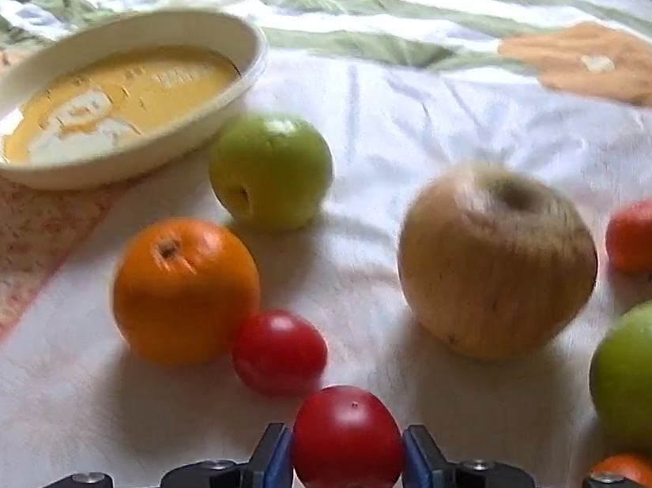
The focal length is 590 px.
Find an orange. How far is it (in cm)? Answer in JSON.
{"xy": [187, 282], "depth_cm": 20.3}
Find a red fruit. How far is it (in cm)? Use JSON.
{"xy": [649, 228], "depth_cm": 23.0}
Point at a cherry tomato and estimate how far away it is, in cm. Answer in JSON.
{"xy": [345, 439], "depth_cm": 13.1}
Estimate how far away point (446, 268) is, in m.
0.190
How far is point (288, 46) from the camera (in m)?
0.804
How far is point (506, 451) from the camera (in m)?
0.197
